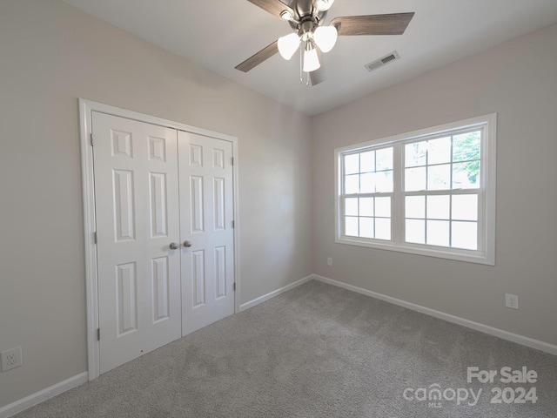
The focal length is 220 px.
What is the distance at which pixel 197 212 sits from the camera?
226 centimetres

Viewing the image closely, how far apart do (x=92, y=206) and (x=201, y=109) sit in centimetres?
135

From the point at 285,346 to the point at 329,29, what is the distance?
2410 mm

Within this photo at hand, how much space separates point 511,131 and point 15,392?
4.30m

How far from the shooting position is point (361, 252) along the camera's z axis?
3.08 meters

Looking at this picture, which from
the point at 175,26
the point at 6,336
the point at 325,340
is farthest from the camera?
the point at 325,340

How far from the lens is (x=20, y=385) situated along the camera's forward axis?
1.40 metres

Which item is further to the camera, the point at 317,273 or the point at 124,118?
the point at 317,273

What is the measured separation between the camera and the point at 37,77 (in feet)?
4.73

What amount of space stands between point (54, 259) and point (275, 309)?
212 cm

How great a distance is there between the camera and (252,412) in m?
1.38

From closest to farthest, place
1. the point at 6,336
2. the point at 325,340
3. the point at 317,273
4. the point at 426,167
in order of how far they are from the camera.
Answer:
the point at 6,336, the point at 325,340, the point at 426,167, the point at 317,273

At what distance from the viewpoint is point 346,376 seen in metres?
1.65

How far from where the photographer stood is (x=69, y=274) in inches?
61.7

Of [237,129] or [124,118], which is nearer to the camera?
[124,118]

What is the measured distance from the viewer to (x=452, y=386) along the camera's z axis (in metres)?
1.55

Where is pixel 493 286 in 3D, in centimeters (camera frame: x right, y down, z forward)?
(209, 75, 211)

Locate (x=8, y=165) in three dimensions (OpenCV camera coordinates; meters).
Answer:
(-1.68, -0.27, 1.35)

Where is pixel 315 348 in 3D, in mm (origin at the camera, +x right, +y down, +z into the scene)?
(336, 1268, 1970)

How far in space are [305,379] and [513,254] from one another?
7.15 ft

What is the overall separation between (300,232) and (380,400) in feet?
7.41

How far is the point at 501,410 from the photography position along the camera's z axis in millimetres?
1374

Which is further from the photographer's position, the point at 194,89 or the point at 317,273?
the point at 317,273
